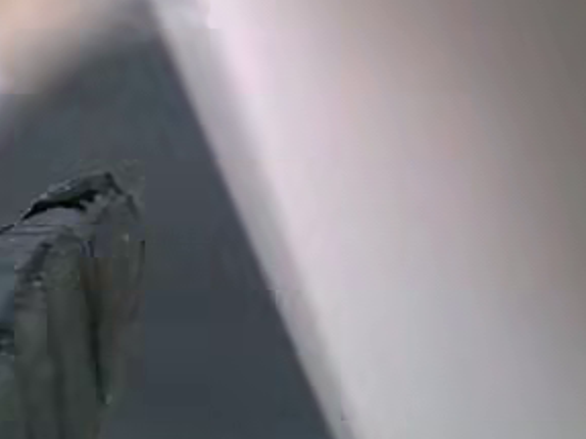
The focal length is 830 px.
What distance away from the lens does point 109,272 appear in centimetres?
8.8

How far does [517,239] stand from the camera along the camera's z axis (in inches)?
1.56

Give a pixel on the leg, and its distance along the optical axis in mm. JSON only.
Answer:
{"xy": [564, 109], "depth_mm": 34}

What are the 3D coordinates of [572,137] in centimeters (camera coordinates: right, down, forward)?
(1.2, -0.4, 3.5)

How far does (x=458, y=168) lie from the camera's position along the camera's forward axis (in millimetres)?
38

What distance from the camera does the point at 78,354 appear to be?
78 mm

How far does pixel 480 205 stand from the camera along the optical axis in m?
0.039

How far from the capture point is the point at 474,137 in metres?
0.037

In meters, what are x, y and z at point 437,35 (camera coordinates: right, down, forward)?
(0.006, -0.008, 0.035)

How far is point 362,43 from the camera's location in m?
0.037

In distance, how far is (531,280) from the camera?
4.1cm
